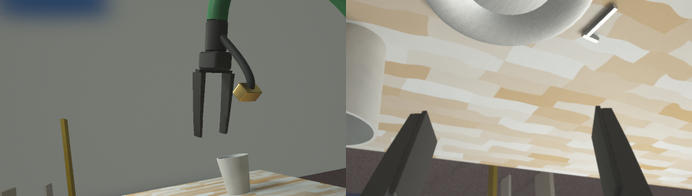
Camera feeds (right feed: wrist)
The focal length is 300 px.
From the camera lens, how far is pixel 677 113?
45.1 centimetres

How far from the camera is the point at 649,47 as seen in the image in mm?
320

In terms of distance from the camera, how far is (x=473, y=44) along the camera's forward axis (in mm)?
314

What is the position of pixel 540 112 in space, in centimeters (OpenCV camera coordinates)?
(3.3, 2.1, 44.1)

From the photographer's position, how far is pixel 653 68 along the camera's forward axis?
35.2 centimetres

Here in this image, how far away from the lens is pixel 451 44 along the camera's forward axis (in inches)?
12.32

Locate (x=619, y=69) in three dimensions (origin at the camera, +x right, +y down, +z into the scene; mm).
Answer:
(122, -34, 354)

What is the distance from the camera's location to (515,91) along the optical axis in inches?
15.38

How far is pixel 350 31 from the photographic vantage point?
28.1 cm

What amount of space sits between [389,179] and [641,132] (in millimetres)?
488

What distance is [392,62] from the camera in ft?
1.109

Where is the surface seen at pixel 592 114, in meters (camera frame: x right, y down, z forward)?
(0.110, 0.024, 0.448)

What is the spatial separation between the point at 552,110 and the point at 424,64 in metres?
0.190

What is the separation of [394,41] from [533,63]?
0.147 meters

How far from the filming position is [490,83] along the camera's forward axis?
0.376 m

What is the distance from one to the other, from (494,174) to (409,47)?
7.928ft
